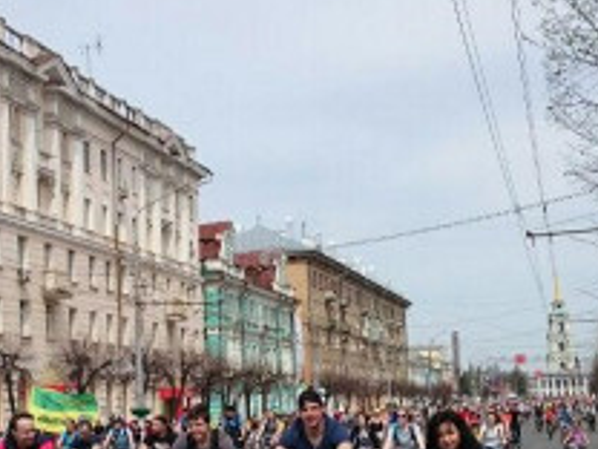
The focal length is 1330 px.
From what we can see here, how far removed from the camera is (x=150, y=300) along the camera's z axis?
241 ft

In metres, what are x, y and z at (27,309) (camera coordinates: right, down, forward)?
(-11.93, 3.73, 58.24)

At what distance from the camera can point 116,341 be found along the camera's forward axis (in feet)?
219

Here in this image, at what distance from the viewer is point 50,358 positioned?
5998 centimetres

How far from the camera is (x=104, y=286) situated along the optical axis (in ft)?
222

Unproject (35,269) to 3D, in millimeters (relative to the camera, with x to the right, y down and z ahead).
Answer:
(-11754, 2005, 59366)

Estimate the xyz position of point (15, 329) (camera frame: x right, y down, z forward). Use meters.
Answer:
(-12.13, 4.50, 56.75)

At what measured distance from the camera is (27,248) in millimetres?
58797

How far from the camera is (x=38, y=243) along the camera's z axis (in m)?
59.9

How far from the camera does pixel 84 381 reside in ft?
188

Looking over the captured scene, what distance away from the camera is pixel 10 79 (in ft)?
191

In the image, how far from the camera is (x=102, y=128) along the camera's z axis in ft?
226

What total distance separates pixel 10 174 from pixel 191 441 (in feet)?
161
